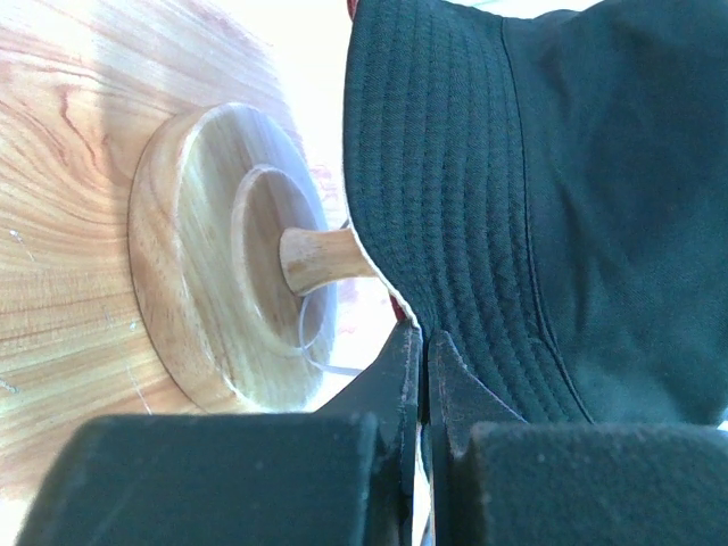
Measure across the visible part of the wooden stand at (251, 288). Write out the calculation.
True size ≈ 14.1 cm
Opposite edges: (151, 139), (317, 387)
Size in pixels = √((317 − 151)² + (387 − 139)²) = 298 px
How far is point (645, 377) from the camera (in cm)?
17.9
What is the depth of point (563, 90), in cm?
18.8
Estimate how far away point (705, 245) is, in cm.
17.7
